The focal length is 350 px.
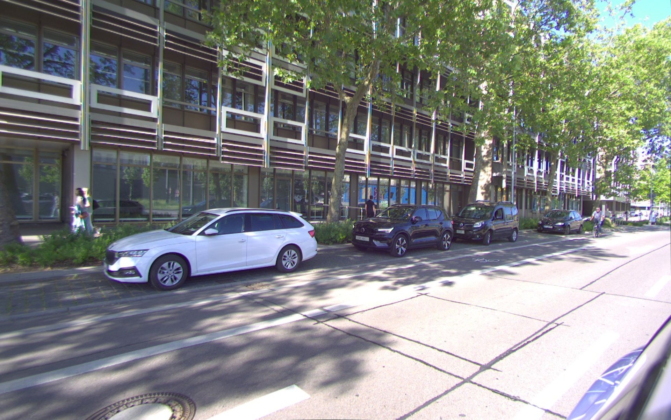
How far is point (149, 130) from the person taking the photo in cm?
1481

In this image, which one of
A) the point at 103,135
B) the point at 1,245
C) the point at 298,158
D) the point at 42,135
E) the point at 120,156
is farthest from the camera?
the point at 298,158

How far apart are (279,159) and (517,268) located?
44.0ft

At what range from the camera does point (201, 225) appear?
23.4 ft

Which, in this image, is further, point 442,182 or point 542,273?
point 442,182

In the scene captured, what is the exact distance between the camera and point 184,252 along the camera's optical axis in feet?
21.7

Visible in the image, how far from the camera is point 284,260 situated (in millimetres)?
8104

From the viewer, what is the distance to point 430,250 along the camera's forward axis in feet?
40.2

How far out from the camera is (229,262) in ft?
23.6

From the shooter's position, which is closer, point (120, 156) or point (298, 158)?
point (120, 156)

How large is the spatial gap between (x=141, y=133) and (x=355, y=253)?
1041cm

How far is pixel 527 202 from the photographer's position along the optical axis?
3695cm

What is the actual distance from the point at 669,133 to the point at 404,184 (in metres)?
20.3

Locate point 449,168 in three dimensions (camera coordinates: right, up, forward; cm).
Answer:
(990, 298, 2886)

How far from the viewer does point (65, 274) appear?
699 cm

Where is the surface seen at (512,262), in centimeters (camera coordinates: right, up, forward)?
(519, -155, 989)

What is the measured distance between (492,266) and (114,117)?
45.5ft

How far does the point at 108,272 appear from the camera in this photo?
6.54m

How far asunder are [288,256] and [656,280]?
8066 millimetres

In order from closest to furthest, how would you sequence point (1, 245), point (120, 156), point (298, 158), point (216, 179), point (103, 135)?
point (1, 245)
point (103, 135)
point (120, 156)
point (298, 158)
point (216, 179)

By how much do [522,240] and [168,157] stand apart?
17225mm

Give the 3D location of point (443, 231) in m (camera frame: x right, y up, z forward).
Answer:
(4.02, -0.87, 12.38)
